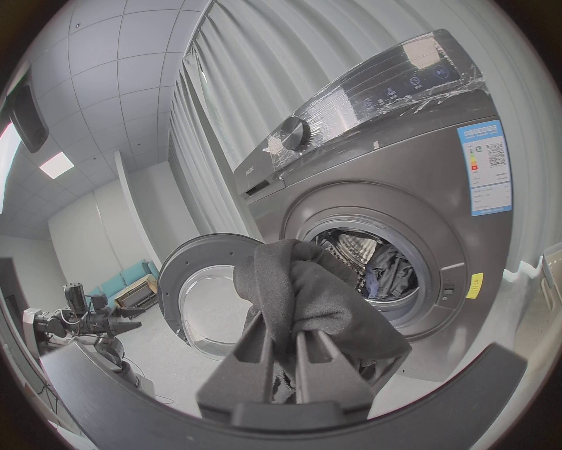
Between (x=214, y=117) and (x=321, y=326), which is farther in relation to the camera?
(x=214, y=117)

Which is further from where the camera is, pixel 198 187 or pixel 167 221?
pixel 167 221

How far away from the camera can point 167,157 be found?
3.308 m

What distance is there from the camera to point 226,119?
1142 millimetres

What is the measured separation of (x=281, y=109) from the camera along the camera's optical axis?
2.624ft

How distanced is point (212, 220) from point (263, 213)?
6.497ft

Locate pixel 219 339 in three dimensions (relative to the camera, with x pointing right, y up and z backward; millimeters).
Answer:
(-208, -387, -416)

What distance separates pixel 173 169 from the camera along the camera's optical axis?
3.230m

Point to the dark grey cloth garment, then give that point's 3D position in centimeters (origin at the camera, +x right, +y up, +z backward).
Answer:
(328,305), at (2.4, -4.1, -7.0)

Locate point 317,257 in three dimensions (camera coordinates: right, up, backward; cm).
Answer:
(2.7, -2.5, -11.3)

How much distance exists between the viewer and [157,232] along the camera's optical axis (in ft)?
10.107

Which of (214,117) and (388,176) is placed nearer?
(388,176)

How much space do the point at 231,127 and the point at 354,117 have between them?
1.304 metres

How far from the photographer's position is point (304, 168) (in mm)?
270

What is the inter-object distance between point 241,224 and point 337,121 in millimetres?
1401

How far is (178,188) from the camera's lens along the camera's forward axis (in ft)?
11.364

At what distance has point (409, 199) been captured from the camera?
6.85 inches

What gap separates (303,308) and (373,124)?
0.221 metres
